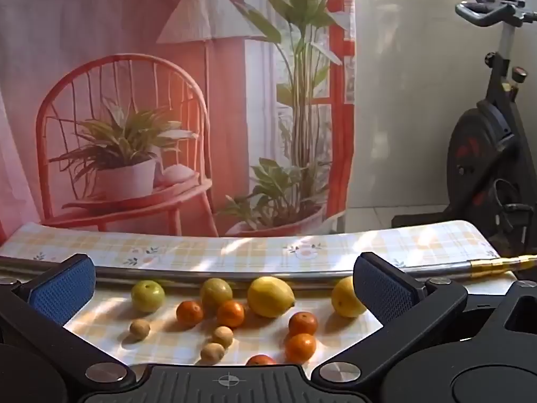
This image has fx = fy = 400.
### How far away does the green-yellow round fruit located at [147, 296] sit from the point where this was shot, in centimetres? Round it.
52 centimetres

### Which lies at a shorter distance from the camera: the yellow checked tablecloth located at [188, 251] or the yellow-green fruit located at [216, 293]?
the yellow-green fruit

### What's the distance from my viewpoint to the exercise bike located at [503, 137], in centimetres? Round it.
101 centimetres

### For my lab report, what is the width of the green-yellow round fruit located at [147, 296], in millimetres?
47 millimetres

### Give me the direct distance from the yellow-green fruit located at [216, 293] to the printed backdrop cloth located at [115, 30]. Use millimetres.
562 millimetres

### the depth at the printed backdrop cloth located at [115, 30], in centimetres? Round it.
77 centimetres

